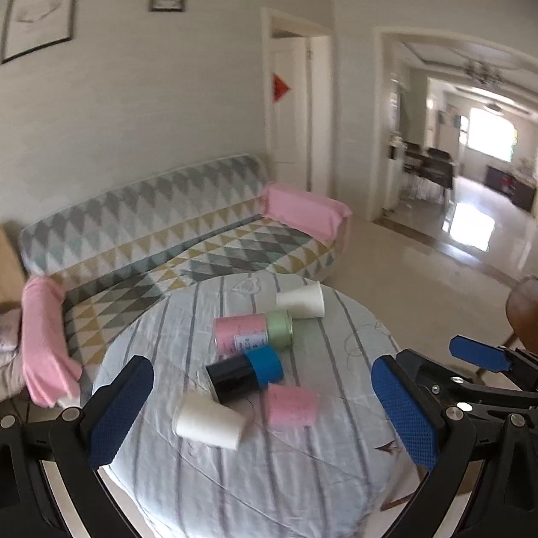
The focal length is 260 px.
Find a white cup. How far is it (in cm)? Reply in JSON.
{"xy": [303, 302], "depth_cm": 48.7}
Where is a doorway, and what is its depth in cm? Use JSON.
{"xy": [291, 89], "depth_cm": 224.3}
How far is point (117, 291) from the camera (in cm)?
117.8
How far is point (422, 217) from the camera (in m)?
2.814
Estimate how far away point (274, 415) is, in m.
0.309
